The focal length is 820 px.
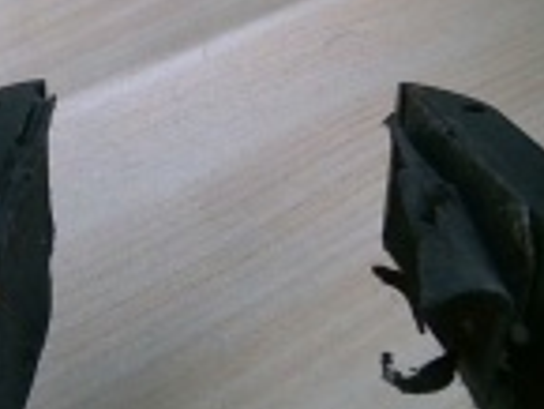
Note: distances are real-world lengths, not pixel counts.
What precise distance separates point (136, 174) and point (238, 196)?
0.068 ft

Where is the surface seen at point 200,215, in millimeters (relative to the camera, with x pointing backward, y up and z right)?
(-159, -2, -14)

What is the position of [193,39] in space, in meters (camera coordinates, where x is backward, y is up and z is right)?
(-0.178, 0.037, -0.017)

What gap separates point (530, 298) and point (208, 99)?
103 mm

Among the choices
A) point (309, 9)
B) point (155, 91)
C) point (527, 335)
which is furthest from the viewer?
point (309, 9)

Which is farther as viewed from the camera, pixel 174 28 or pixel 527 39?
pixel 527 39

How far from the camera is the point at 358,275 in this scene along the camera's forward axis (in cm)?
16.4

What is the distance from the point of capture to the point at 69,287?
0.145 metres

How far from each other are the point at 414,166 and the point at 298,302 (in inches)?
2.40

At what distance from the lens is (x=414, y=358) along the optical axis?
0.523 feet

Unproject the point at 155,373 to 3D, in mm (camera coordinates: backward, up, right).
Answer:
(-143, -29, -20)

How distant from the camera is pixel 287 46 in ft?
0.605

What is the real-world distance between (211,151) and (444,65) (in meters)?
0.064

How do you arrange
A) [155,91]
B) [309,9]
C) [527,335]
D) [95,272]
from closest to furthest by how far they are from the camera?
[527,335], [95,272], [155,91], [309,9]

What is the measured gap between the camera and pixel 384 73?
189 millimetres

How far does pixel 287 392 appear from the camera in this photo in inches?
5.86

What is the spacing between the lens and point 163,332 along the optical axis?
5.79 inches

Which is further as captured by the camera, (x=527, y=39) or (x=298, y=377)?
(x=527, y=39)

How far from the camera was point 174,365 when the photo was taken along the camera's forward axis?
145 millimetres

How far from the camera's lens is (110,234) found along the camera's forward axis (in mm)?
152

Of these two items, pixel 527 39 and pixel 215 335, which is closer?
pixel 215 335

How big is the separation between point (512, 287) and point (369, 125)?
0.101m

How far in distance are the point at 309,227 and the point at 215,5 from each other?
0.187 ft
